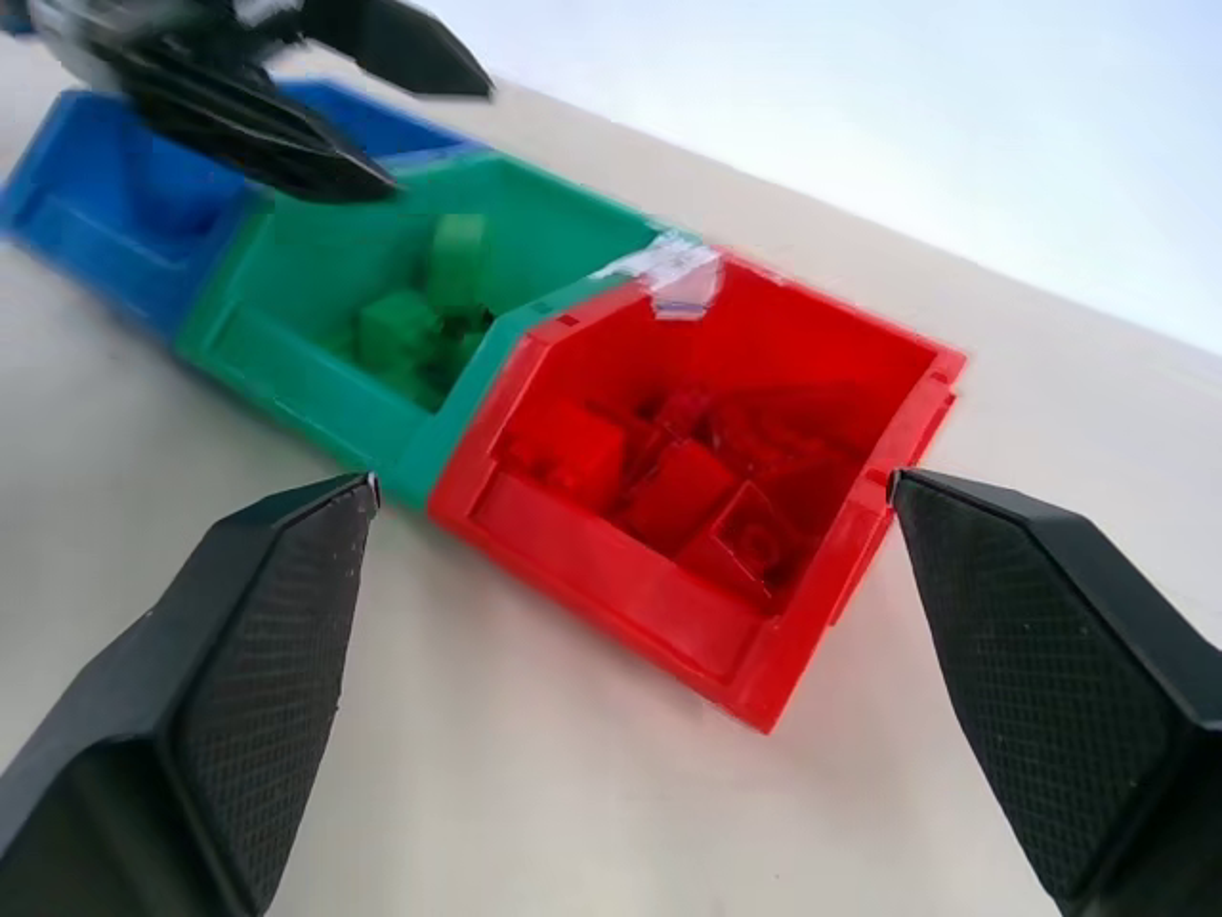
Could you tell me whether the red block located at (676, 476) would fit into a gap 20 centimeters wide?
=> Yes.
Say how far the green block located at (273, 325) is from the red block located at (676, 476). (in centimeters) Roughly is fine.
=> About 15 centimeters, straight-line.
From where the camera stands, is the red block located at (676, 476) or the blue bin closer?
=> Should be the red block.
